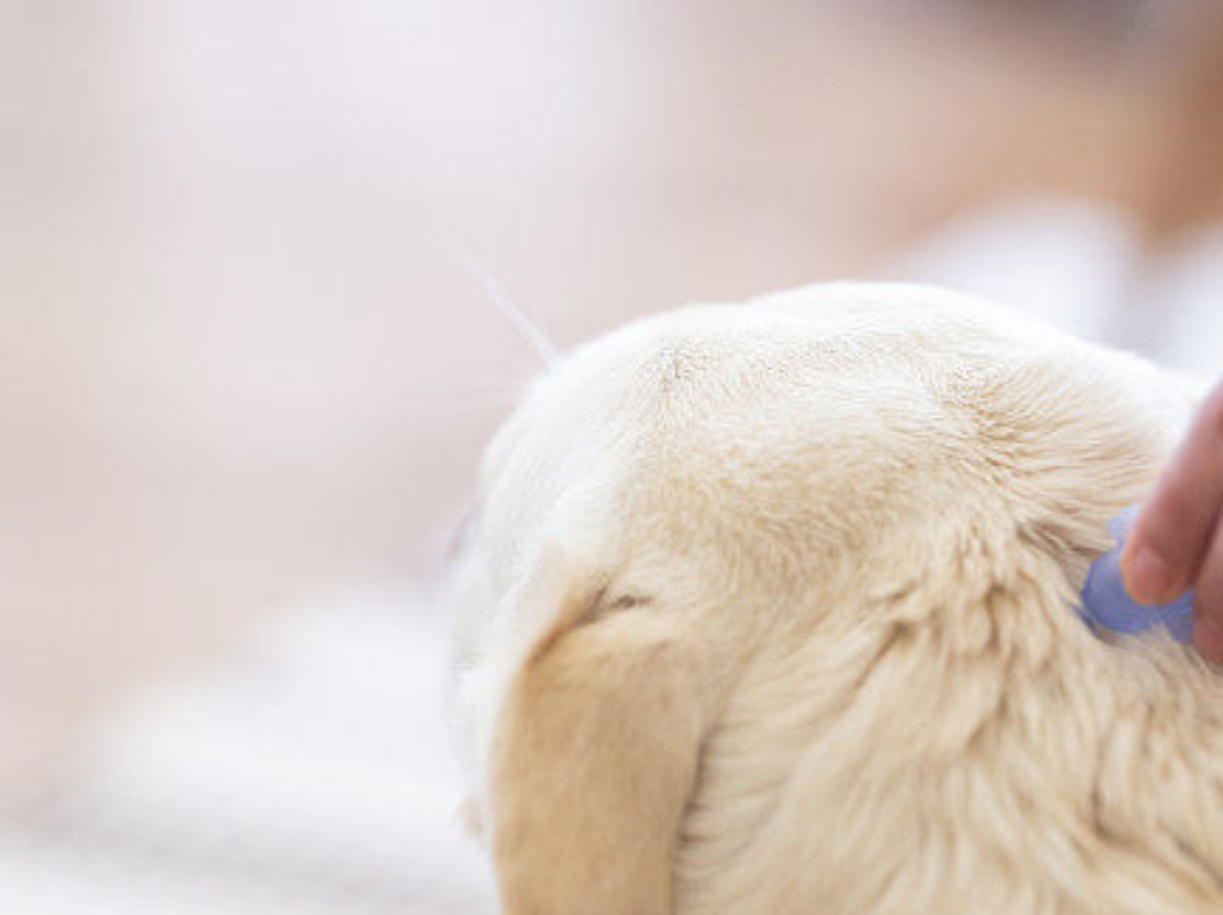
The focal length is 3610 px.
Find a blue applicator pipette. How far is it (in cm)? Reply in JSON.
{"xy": [1122, 605], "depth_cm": 86.9}
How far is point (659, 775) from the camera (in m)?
0.865
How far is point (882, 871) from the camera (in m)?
0.852
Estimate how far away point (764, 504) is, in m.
0.879
